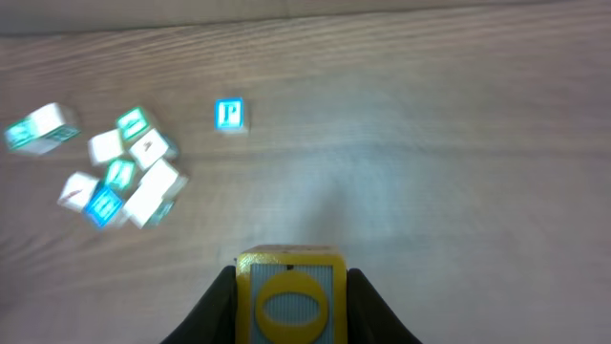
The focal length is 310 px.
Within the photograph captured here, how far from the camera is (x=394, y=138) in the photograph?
337 mm

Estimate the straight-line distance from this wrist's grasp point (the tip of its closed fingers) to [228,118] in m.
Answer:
0.26

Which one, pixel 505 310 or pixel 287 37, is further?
pixel 287 37

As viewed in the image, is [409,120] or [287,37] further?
[287,37]

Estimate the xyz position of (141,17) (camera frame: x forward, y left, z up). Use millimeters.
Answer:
(373, 196, 186)

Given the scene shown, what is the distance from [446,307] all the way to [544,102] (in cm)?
23.8

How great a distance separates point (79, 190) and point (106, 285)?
0.362 feet

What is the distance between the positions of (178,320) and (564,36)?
520 mm

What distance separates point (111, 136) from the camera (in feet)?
1.11

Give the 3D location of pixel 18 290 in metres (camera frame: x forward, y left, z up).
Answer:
(0.355, 0.329, -0.138)

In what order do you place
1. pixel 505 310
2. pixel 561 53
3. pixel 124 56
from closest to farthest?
pixel 505 310
pixel 561 53
pixel 124 56

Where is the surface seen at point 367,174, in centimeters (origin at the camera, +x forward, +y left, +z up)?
(33.5, -6.9, -0.4)

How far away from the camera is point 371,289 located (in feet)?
0.25

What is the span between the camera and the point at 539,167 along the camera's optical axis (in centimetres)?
31.7

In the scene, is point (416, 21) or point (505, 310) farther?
point (416, 21)

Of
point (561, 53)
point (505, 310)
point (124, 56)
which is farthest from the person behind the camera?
point (124, 56)

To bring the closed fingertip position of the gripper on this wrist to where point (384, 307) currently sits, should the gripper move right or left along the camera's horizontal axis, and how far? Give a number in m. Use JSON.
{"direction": "right", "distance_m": 0.018}

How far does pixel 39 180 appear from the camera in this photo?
37.3 cm

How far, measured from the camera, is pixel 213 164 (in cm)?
35.4

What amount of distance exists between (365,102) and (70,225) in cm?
37.1

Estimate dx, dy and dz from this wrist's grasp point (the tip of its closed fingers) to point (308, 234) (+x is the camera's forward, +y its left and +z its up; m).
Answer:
(0.237, -0.007, -0.033)

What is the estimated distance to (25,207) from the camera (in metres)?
0.37

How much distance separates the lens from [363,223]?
0.33 m

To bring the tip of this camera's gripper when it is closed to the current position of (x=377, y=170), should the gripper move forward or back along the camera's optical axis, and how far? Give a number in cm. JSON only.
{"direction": "forward", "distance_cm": 23.9}

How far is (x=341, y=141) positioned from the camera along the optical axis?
34.2 cm

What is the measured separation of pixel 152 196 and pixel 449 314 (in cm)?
32.6

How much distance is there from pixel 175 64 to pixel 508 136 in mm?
388
